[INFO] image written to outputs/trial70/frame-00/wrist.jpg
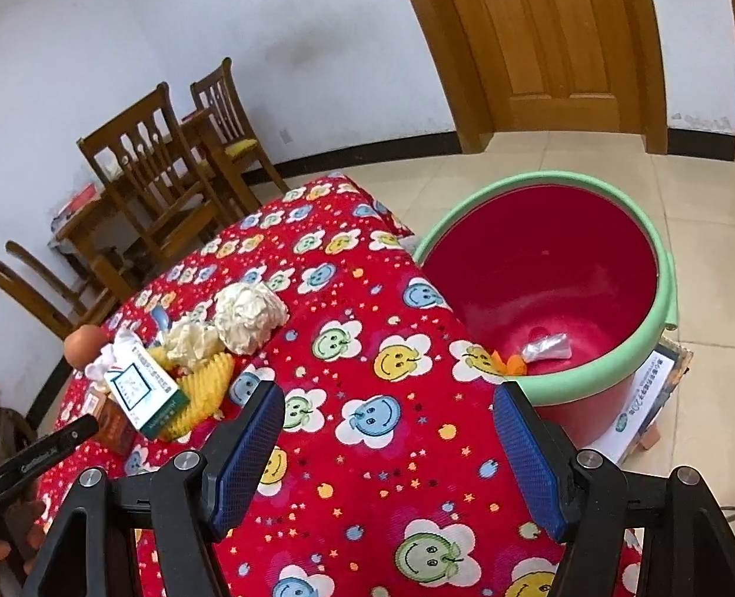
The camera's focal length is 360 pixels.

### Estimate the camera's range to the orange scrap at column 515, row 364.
0.46 metres

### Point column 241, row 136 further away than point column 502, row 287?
yes

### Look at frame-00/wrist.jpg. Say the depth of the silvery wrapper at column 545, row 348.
0.45 metres

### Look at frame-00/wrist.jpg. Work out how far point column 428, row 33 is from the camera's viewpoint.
1.24 metres

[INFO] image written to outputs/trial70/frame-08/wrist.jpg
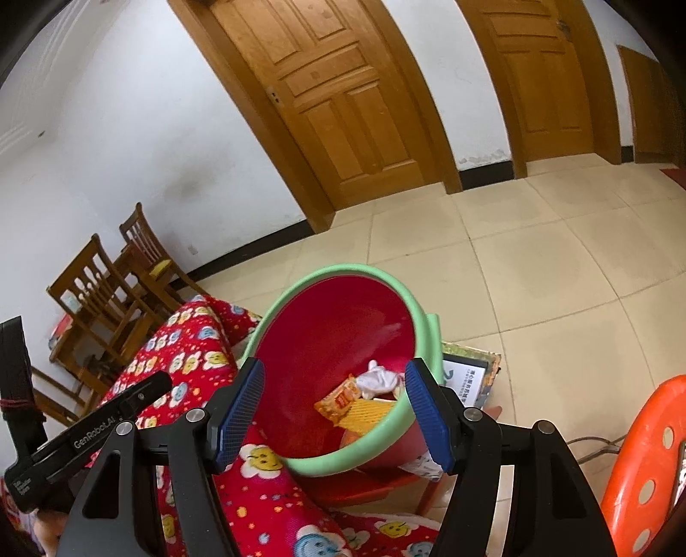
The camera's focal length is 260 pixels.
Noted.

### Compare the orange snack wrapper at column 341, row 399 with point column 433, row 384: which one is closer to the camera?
point column 433, row 384

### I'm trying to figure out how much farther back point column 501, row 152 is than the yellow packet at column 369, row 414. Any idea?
0.71 metres

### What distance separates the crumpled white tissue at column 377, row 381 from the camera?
0.43 metres

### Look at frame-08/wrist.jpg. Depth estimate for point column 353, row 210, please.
1.74 metres

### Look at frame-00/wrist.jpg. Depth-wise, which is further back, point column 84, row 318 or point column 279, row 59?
point column 279, row 59

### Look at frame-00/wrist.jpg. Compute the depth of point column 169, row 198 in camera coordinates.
1.21 metres

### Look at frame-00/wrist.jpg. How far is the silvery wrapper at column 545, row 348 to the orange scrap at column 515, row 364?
0.05 metres

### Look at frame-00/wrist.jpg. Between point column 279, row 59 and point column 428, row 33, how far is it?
0.89 metres

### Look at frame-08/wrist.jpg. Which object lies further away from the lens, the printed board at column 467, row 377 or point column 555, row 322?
point column 555, row 322

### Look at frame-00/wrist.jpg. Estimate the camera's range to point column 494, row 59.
1.37 metres

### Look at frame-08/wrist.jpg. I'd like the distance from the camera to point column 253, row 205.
1.67 metres

